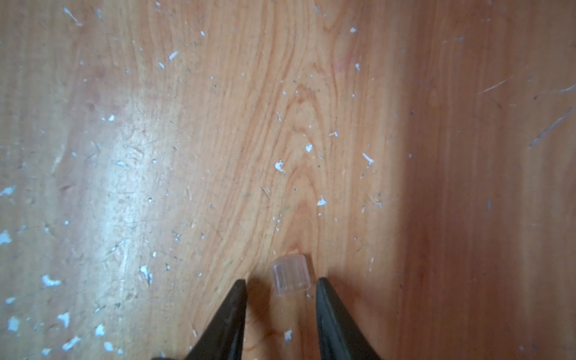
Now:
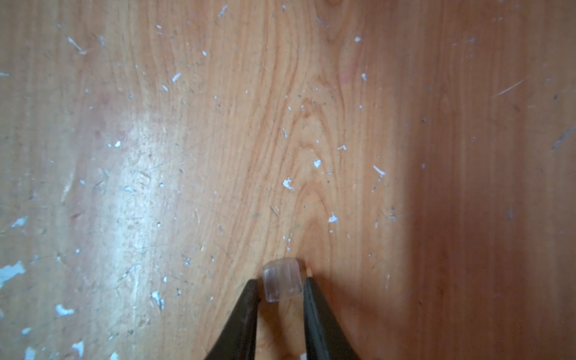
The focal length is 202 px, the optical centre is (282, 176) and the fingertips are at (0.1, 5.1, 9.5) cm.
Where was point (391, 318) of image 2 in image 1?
[374, 299]
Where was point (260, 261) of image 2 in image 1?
[250, 240]
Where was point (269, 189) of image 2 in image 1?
[261, 170]
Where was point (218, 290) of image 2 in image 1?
[207, 267]
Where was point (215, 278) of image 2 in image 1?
[205, 255]
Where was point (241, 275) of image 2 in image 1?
[230, 252]
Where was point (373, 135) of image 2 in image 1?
[364, 123]
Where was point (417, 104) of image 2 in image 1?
[407, 96]
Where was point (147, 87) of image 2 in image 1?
[144, 63]
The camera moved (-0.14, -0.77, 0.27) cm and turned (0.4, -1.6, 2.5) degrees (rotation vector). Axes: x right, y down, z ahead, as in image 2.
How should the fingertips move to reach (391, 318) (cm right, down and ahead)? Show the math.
Same point in image 1: (374, 299)
Lens distortion: small
Without the rotation = (374, 299) rotated by (-0.4, 1.6, -2.5) degrees = (387, 298)
Parallax in y = 298 − 318 = -20 px
Pixels from centre = 298 − 176 = 122 px
Depth = (focal length × move down − pixels from centre × move ahead) ÷ parallax = (202 × (-0.77) − 122 × 0.27) ÷ (-20) = (-155.54 − 32.94) ÷ (-20) = -188.48 ÷ (-20) = 9.4 cm
Right of the camera ≈ 5.1 cm
Down from the camera ≈ 6.2 cm
From the fingertips = (right, down, depth) − fingertips = (5.1, 6.2, 9.4) − (0.1, 5.1, 9.5) = (5.0, 1.1, -0.1) cm
If I closed now, would that point be between the fingertips? no
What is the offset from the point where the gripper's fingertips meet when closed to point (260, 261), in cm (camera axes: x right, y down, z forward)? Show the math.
Same point in image 1: (250, 240)
Lens distortion: small
Without the rotation = (250, 240) rotated by (-0.4, 1.6, -2.5) degrees = (259, 243)
Parallax in y = 243 − 261 = -18 px
Pixels from centre = 243 − 176 = 67 px
Depth = (focal length × move down − pixels from centre × move ahead) ÷ parallax = (202 × (-0.77) − 67 × 0.27) ÷ (-18) = (-155.54 − 18.09) ÷ (-18) = -173.63 ÷ (-18) = 9.6 cm
Right of the camera ≈ -1.0 cm
Down from the camera ≈ 3.8 cm
From the fingertips = (right, down, depth) − fingertips = (-1.0, 3.8, 9.6) − (0.1, 5.1, 9.5) = (-1.1, -1.3, 0.1) cm
If I closed now, would that point be between the fingertips? maybe
